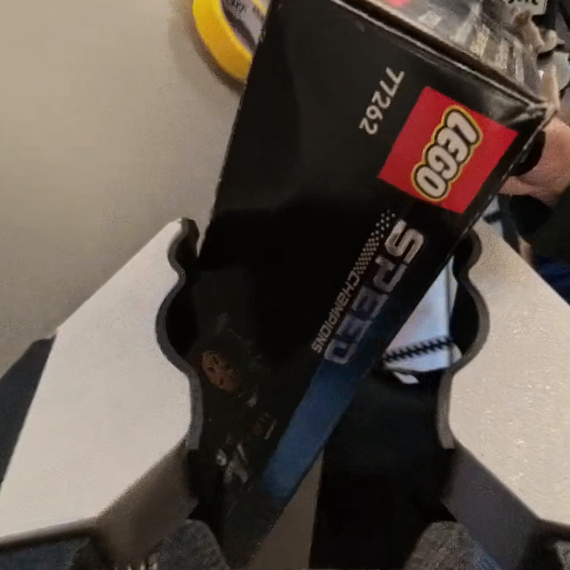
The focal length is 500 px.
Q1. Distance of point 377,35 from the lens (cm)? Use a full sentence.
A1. Point 377,35 lies at roughly 8.9 cm from the camera.

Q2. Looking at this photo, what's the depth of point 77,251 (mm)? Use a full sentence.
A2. The camera sees point 77,251 at a depth of 292 mm.

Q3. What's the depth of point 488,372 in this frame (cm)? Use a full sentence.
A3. From the viewpoint of this photo, point 488,372 is 8.0 cm away.

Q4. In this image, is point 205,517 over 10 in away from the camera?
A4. No.

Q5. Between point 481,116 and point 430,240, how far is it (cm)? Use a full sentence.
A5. Point 481,116 lies at a distance from point 430,240 of about 2.8 cm.

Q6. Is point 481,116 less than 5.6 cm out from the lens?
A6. No.

